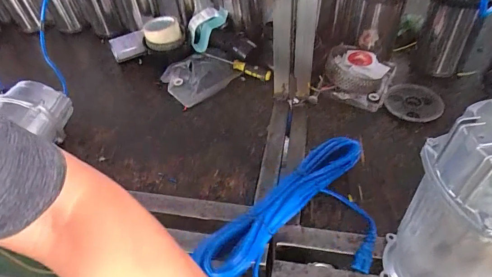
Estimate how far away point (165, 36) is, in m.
0.828
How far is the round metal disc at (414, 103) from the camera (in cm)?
73.0
